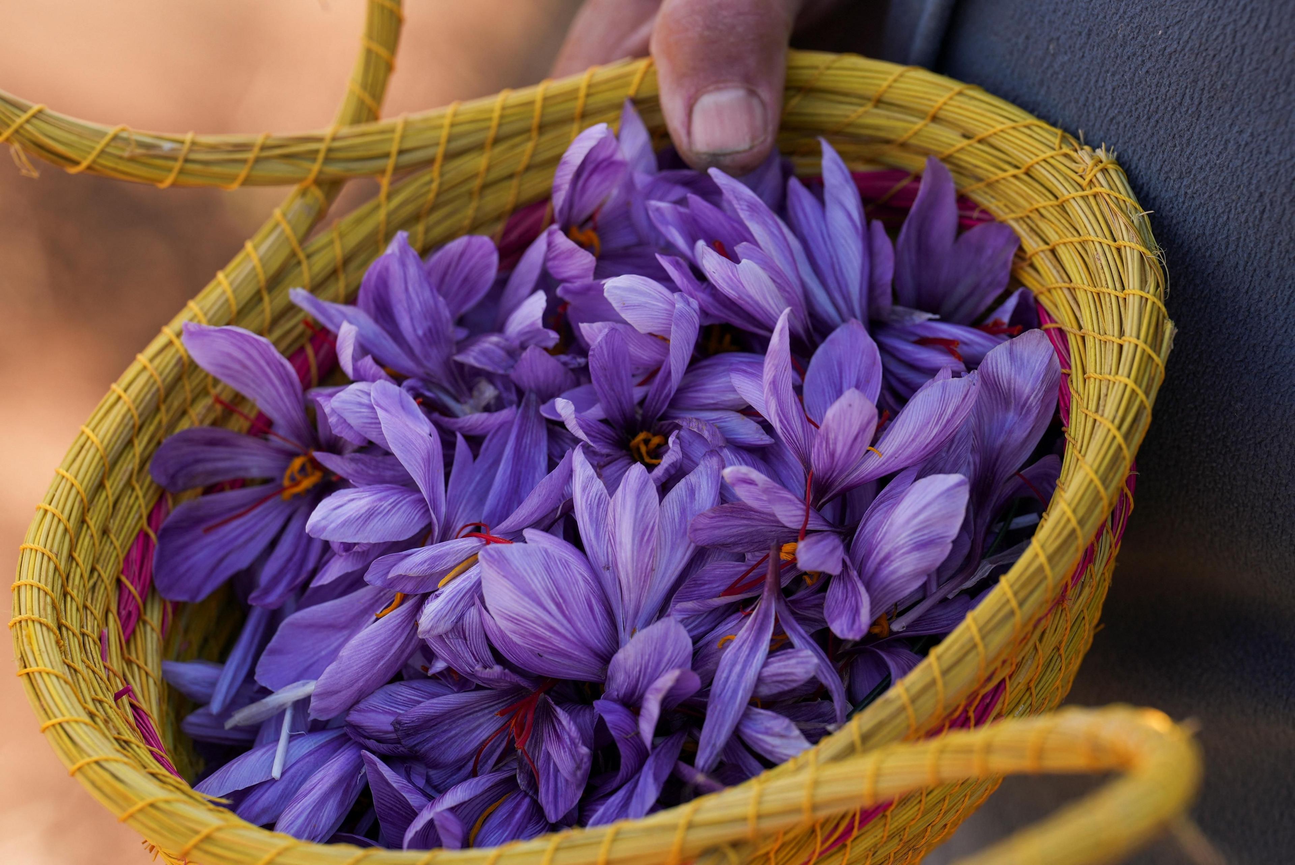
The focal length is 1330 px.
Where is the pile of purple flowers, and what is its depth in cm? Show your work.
Pixel: (605, 499)
Edge pixels: (178, 687), (1032, 311)
Size in pixels = sqrt((1032 - 178)^2 + (687 - 311)^2) = 933 px
Physical size: about 18.9 cm
Distance from the camera = focal length * physical size / size in pixels = 1330 * 18.9 / 933 = 26.9 cm
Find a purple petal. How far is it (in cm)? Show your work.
Pixel: (738, 672)
Edge pixels: (702, 771), (777, 558)
Size in pixels = sqrt((777 - 702)^2 + (771 - 558)^2) = 226 px
Physical size: about 4.1 cm
Distance from the camera = focal length * physical size / size in pixels = 1330 * 4.1 / 226 = 24.1 cm
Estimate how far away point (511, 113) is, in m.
0.33
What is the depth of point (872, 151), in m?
0.33
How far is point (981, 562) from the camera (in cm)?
25.9
